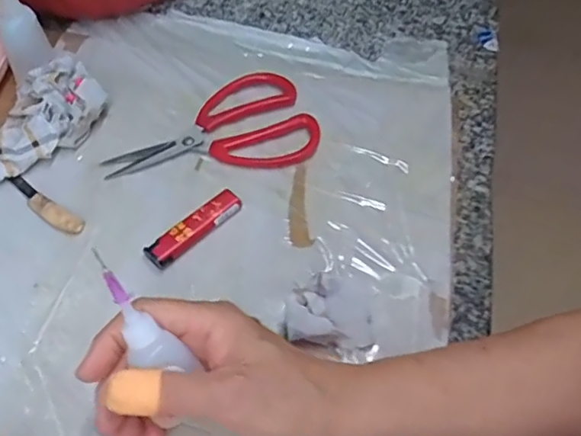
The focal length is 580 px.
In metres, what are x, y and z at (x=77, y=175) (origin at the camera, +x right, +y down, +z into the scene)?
(-0.162, -0.032, 0.441)

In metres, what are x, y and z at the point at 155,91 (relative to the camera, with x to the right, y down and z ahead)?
(-0.115, -0.108, 0.496)

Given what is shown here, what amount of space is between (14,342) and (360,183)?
0.264m

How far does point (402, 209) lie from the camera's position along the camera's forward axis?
1.432 ft

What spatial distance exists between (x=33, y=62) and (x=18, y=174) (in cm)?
10.1

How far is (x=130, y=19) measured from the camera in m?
0.564

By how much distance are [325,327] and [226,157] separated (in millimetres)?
166

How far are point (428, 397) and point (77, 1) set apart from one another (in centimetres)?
44.3

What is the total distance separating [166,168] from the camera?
447 millimetres

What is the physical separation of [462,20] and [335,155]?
9.58 inches

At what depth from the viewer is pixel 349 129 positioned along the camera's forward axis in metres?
0.479

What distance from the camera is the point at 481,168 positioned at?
1.557 ft

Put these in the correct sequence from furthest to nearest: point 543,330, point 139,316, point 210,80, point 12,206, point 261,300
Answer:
1. point 210,80
2. point 12,206
3. point 261,300
4. point 543,330
5. point 139,316

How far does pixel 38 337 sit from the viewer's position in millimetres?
369

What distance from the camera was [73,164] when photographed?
0.448 meters

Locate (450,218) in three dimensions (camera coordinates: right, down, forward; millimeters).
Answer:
(122, 0, 441)

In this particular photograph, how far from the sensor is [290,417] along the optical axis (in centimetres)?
27.5

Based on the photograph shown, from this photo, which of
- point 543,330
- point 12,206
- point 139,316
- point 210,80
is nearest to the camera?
point 139,316

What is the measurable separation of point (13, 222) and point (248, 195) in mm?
170

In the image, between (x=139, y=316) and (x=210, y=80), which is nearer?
(x=139, y=316)

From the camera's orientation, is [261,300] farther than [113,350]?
Yes

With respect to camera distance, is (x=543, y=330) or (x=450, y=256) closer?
(x=543, y=330)

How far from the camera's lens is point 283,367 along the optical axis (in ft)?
0.928
